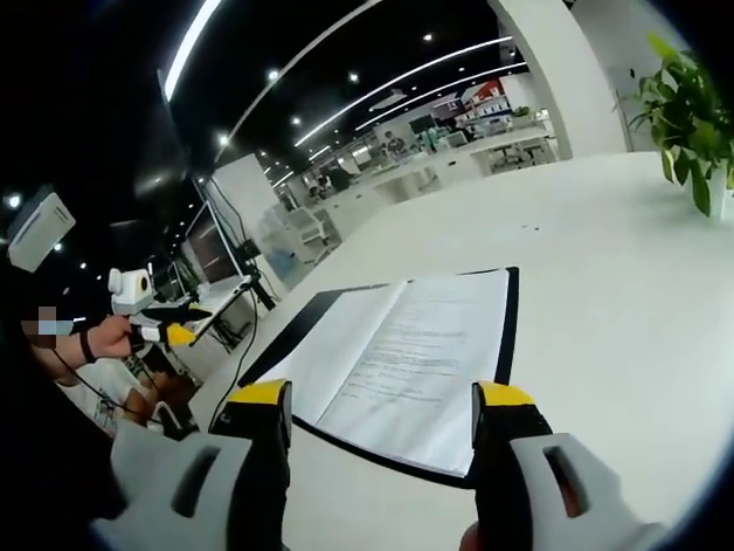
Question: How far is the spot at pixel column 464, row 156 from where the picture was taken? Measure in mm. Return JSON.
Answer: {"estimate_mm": 1995}

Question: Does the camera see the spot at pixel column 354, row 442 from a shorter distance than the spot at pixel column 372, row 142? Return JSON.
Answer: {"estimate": true}

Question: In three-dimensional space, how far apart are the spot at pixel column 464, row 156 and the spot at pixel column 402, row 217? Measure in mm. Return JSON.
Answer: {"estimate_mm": 1609}

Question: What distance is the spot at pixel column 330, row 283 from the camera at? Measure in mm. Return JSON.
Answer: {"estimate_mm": 665}

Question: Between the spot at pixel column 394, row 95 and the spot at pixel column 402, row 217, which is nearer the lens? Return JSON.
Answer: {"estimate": "spot at pixel column 402, row 217"}

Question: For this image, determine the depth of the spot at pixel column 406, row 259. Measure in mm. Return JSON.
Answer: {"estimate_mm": 568}

